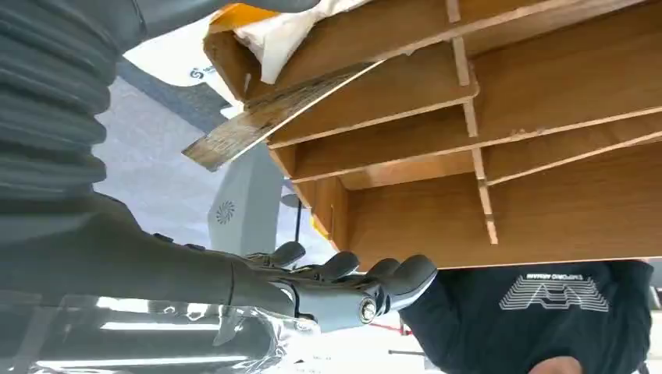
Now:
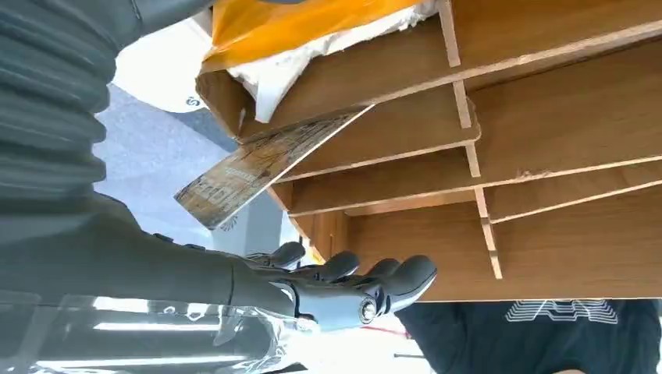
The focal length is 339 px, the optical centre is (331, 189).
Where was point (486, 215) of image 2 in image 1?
[483, 177]
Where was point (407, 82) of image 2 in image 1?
[409, 39]
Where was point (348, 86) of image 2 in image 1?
[352, 46]
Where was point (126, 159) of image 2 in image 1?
[121, 153]
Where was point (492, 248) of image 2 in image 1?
[489, 212]
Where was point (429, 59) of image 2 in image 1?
[431, 18]
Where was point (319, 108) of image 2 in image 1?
[324, 68]
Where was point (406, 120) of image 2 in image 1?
[407, 81]
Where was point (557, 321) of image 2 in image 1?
[550, 309]
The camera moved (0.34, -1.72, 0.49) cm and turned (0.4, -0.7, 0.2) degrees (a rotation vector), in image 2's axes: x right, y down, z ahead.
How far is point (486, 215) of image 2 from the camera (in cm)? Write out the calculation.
Match in image 1: (483, 177)
Lens distortion: small
Corrected for the turn = (483, 177) rotated by (-0.4, 0.7, -0.2) degrees = (488, 179)
Parallax in y = 179 − 215 = -36 px
Pixels from centre = 179 − 189 = -10 px
Depth = (focal length × move down − pixels from centre × move ahead) ÷ parallax = (339 × (-1.72) − (-10) × 0.49) ÷ (-36) = (-583.08 − (-4.9)) ÷ (-36) = -578.18 ÷ (-36) = 16.1 cm
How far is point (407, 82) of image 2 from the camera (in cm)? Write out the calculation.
Match in image 1: (409, 39)
Lens distortion: small
Corrected for the turn = (409, 39) rotated by (-0.4, 0.7, -0.2) degrees = (413, 41)
Parallax in y = 41 − 82 = -41 px
Pixels from centre = 41 − 189 = -148 px
Depth = (focal length × move down − pixels from centre × move ahead) ÷ parallax = (339 × (-1.72) − (-148) × 0.49) ÷ (-41) = (-583.08 − (-72.52)) ÷ (-41) = -510.56 ÷ (-41) = 12.5 cm
